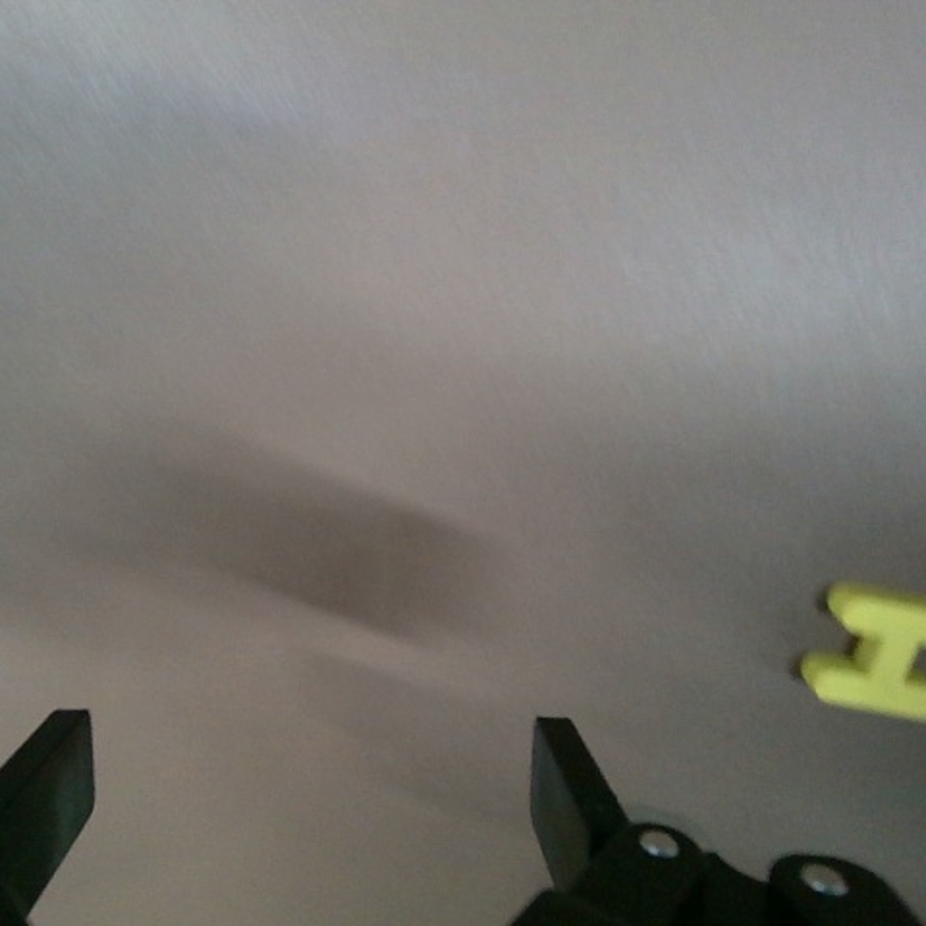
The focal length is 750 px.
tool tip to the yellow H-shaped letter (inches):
6
